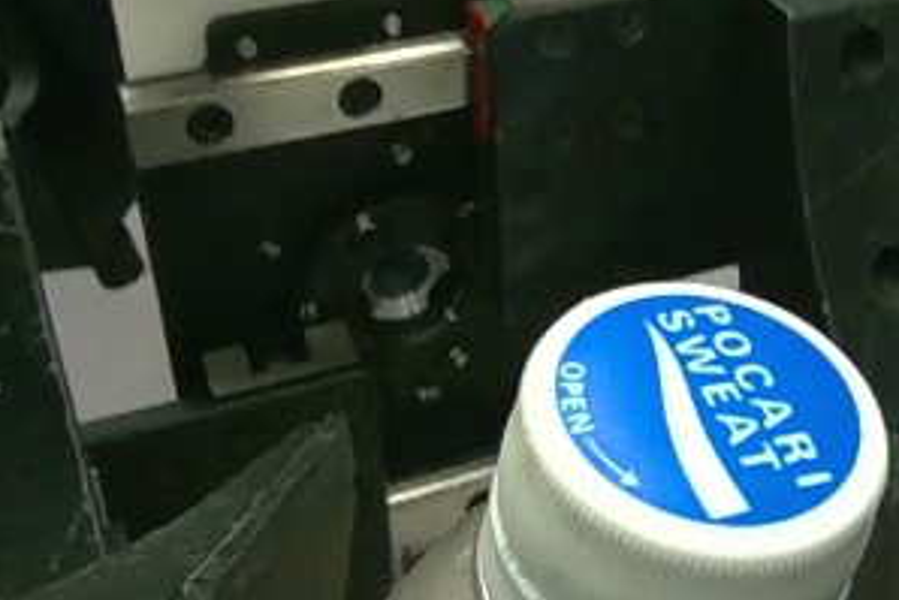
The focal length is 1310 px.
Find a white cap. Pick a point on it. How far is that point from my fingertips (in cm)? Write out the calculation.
Where the fingertips would meet: at (596, 458), depth ≈ 14.6 cm
White cap: at (686, 483), depth ≈ 9.8 cm
Forward = object depth - fingertip depth = 9.8 - 14.6 = -4.8 cm
Right of the fingertips ≈ 0.7 cm
Down from the fingertips ≈ -1.0 cm
Distance = √(forward² + right² + down²) = √((-4.8)² + 0.7² + (-1.0)²) = 5.0 cm
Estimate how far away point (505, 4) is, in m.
0.182
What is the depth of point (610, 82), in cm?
18.6
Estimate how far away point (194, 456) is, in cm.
17.8
